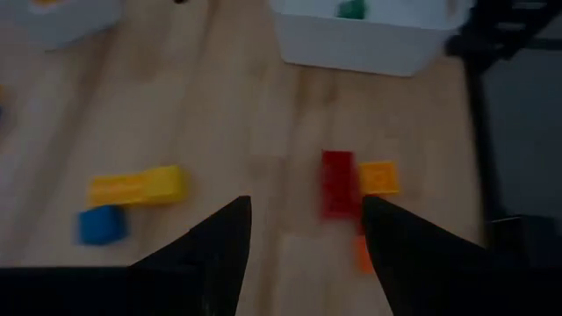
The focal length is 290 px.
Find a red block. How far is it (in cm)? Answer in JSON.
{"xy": [340, 180], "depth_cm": 27.3}
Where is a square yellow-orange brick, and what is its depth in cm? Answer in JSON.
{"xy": [378, 172], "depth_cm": 27.4}
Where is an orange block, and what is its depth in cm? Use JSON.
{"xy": [362, 258], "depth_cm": 25.3}
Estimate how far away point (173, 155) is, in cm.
31.4
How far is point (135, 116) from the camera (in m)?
0.334
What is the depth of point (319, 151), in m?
0.310
